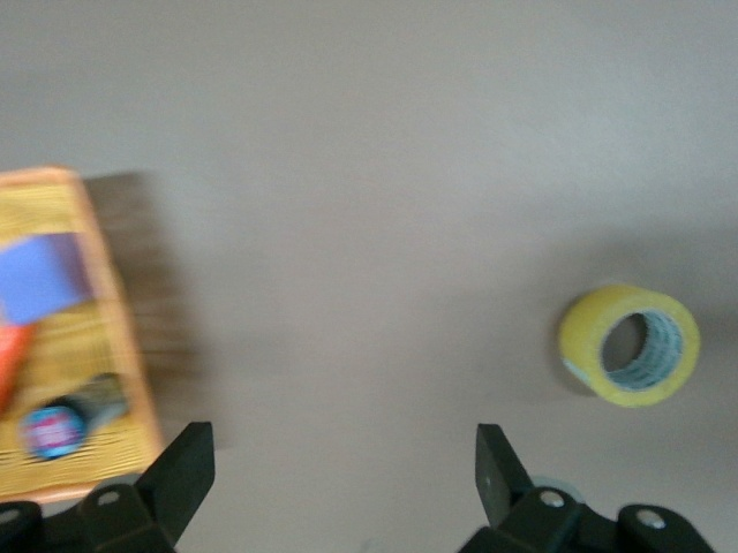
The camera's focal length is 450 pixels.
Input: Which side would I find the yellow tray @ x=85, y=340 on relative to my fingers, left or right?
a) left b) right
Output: a) left
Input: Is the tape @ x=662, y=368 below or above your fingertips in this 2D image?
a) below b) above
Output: b) above
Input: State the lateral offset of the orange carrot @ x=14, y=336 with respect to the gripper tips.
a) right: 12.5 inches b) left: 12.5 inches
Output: b) left: 12.5 inches
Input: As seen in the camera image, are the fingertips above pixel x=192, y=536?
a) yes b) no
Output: a) yes
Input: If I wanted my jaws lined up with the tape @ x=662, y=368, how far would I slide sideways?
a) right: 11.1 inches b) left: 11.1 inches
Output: a) right: 11.1 inches
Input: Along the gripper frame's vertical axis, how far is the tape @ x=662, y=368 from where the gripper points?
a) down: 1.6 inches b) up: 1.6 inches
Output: a) down: 1.6 inches
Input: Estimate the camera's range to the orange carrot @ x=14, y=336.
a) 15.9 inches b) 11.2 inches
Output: a) 15.9 inches
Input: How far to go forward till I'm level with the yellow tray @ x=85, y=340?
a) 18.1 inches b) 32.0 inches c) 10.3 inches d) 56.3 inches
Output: c) 10.3 inches
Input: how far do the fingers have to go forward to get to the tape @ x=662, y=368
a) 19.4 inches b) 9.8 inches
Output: b) 9.8 inches
